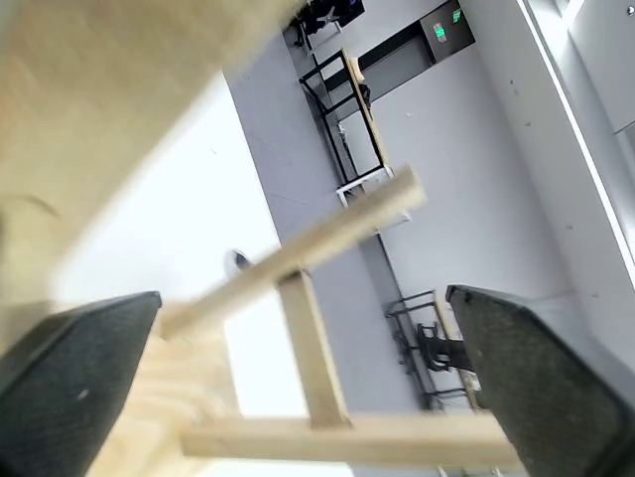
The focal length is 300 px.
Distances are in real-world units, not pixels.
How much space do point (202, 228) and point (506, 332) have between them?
0.320 m

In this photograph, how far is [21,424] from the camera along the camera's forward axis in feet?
0.160

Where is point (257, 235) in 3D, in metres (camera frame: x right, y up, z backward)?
(-0.081, 0.038, -0.432)

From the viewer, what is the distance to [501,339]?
70 mm

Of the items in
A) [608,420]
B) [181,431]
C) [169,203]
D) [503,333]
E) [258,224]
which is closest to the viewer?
[608,420]

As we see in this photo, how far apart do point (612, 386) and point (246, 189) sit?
442 millimetres

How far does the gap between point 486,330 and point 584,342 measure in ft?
0.074

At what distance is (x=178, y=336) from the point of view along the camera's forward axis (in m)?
0.238

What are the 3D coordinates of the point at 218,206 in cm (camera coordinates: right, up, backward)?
(-11.8, 6.9, -37.5)

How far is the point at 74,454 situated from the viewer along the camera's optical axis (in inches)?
2.41

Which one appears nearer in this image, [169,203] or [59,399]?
[59,399]

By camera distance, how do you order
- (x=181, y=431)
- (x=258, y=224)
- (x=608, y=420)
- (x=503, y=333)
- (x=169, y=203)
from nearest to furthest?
(x=608, y=420)
(x=503, y=333)
(x=181, y=431)
(x=169, y=203)
(x=258, y=224)

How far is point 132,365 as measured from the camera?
8.4 centimetres

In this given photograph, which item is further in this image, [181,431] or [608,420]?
[181,431]

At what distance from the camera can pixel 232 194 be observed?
1.343ft

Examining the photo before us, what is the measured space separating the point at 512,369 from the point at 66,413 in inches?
3.66

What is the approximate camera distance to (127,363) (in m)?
0.080

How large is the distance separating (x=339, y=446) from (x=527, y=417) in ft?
0.404

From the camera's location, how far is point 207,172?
0.379 metres

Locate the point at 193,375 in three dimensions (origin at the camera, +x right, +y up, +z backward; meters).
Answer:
(-0.097, -0.092, -0.245)

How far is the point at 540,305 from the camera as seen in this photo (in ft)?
0.218

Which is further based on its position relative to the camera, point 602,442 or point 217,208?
point 217,208

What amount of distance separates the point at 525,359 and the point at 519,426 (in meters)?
0.015
